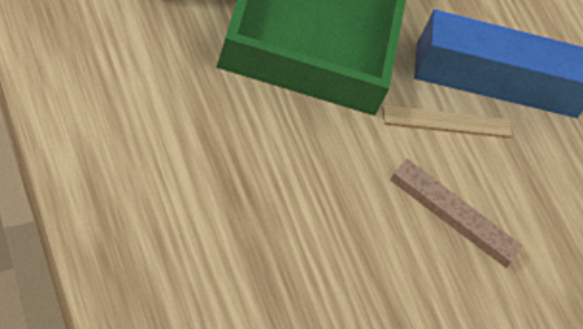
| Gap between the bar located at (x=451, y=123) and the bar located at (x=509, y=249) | 34 mm |
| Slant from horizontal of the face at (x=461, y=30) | 0 deg |
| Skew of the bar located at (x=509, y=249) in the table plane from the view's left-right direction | 37 deg |
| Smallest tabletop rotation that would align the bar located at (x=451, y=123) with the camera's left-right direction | 2 deg |
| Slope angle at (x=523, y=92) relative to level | 90 deg |
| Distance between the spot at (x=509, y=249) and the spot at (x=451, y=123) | 112 mm |
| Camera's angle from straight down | 35 deg |
